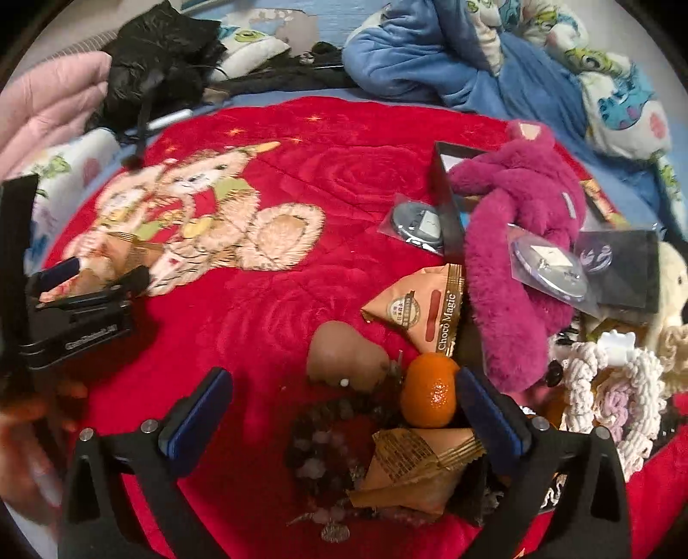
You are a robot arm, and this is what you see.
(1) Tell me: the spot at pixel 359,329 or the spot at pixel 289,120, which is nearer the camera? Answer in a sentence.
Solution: Of the two, the spot at pixel 359,329 and the spot at pixel 289,120, the one nearest the camera is the spot at pixel 359,329.
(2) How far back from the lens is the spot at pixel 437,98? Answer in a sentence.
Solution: From the viewpoint of this photo, the spot at pixel 437,98 is 499 mm away.
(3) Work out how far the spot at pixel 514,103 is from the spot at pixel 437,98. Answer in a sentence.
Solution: Taking depth into account, the spot at pixel 514,103 and the spot at pixel 437,98 are 205 mm apart.
